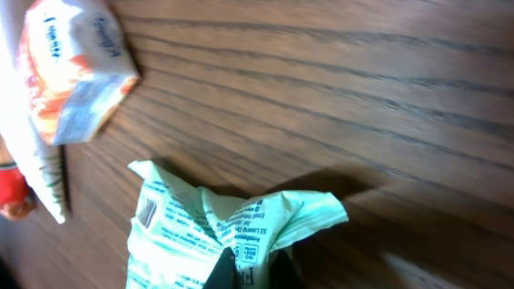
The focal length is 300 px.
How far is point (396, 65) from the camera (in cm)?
8.3
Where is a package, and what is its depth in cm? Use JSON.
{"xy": [75, 65], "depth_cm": 12.9}
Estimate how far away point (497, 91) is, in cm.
7.1
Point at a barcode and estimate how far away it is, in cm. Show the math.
Pixel: (148, 204)
Opposite edges: (142, 224), (152, 198)
Span in the image = √((152 - 142)² + (224 - 198)²) = 28 px
Actual span ≈ 1.3 cm
Distance = focal length · actual span / span in the image = 300 · 1.3 / 28 = 13.9 cm
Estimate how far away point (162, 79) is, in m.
0.143
